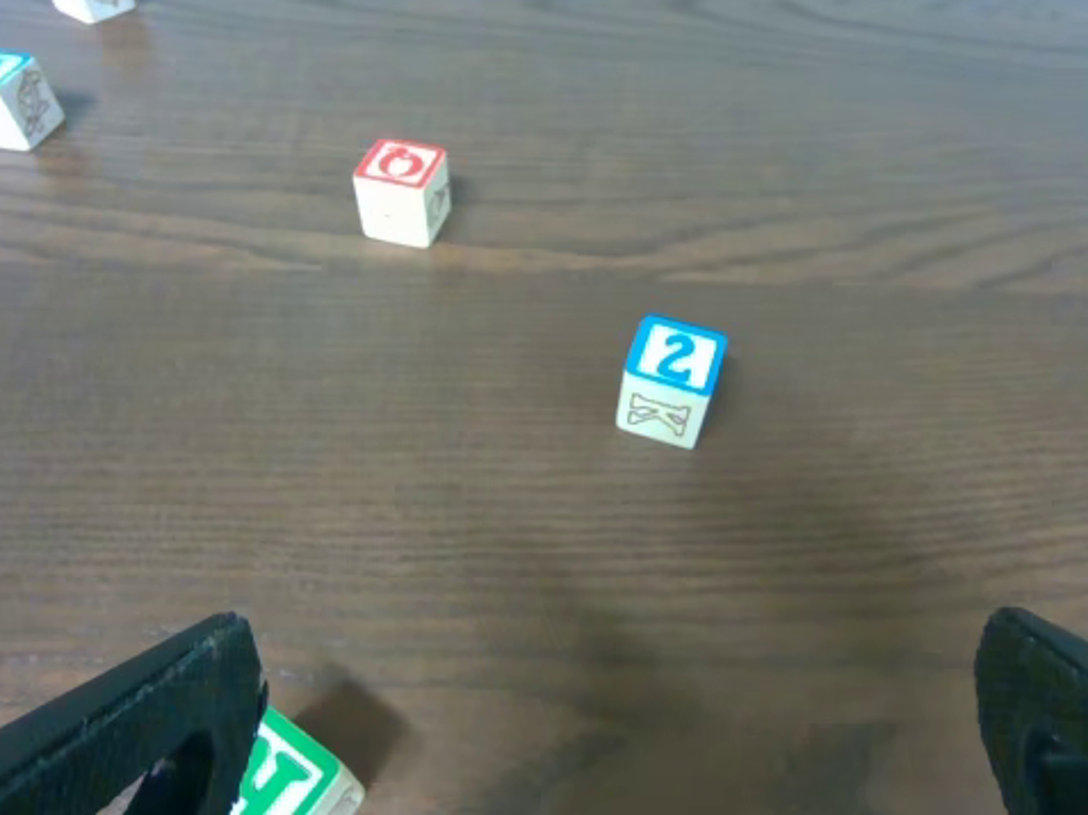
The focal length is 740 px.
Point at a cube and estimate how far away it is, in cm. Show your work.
Position in the image: (676, 354)
Edges: (652, 436), (685, 324)
Size in the image = sqrt((685 - 652)**2 + (436 - 324)**2) = 117 px
True size ~ 4.0 cm
Distance = focal length * true size / size in the image = 740 * 4.0 / 117 = 25.3 cm
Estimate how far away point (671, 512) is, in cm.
24.4
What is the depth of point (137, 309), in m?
0.278
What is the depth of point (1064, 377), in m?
0.298
